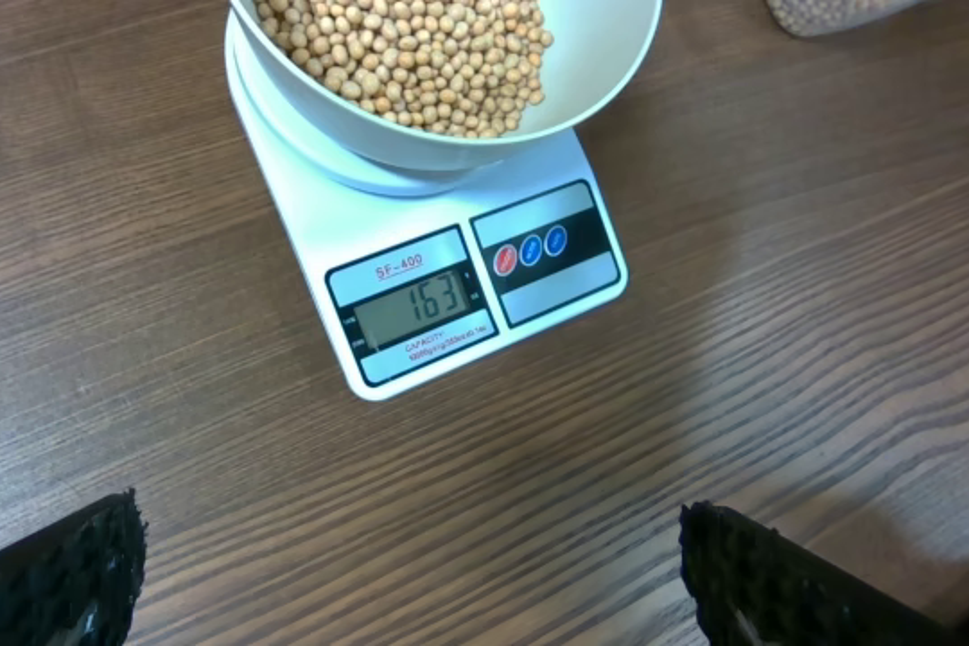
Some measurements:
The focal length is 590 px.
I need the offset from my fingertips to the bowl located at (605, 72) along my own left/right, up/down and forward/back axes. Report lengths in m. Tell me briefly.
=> Roughly 0.069 m right, 0.061 m up and 0.171 m forward.
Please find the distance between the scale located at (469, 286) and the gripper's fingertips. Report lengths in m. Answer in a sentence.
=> The scale located at (469, 286) is 0.184 m away.
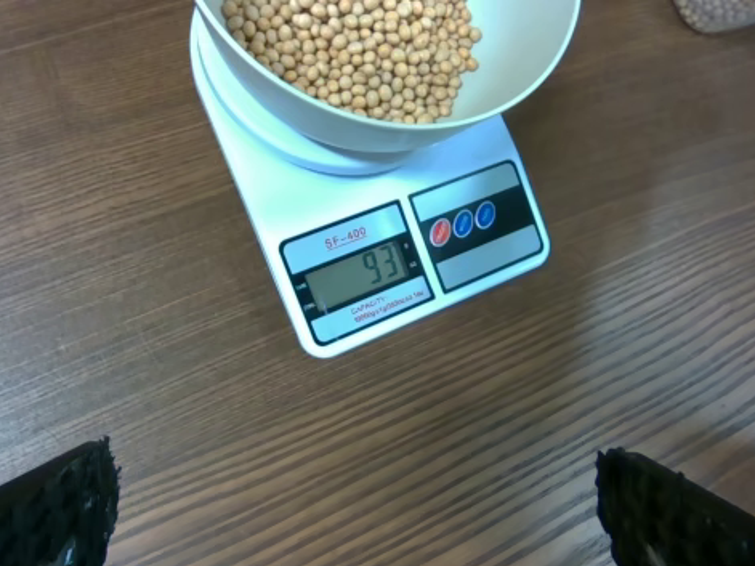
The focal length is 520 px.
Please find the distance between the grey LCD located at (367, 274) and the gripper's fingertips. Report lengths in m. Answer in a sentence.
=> The grey LCD located at (367, 274) is 0.174 m away.
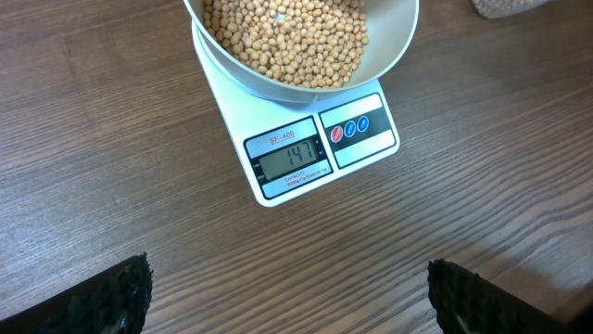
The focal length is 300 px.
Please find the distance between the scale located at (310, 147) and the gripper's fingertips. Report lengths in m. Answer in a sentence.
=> The scale located at (310, 147) is 0.181 m away.
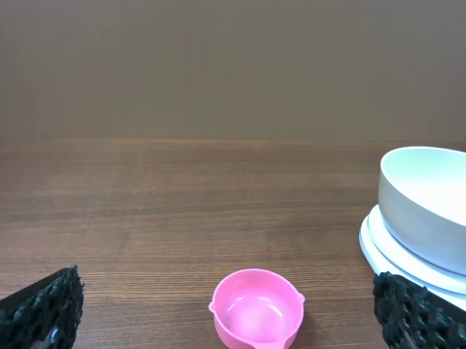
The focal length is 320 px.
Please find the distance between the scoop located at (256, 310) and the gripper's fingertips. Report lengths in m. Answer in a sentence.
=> The scoop located at (256, 310) is 0.203 m away.
